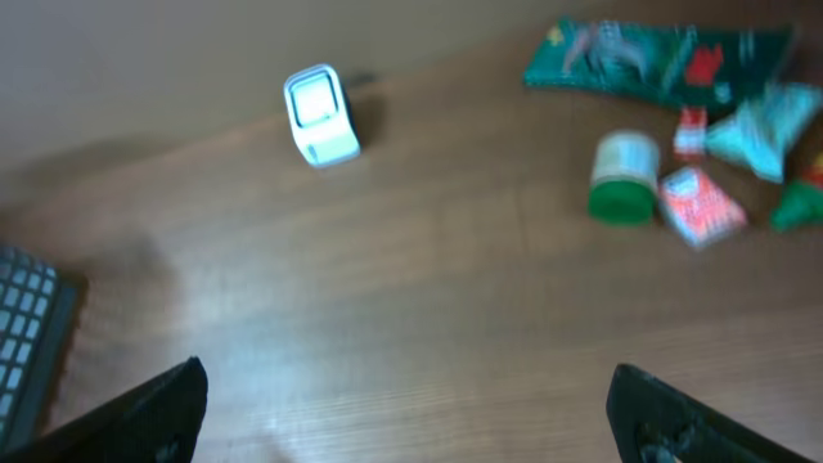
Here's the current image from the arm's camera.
Between the green-lidded jar seen at column 626, row 161 and the packet seen at column 682, row 66, the more distant from the lens is the packet.
In the real world, the longest dimension of the green-lidded jar seen at column 626, row 161 is about 10.8 cm.
The straight-line distance between the lid seen at column 621, row 198 and the packet seen at column 682, row 66 is 22.9 cm.
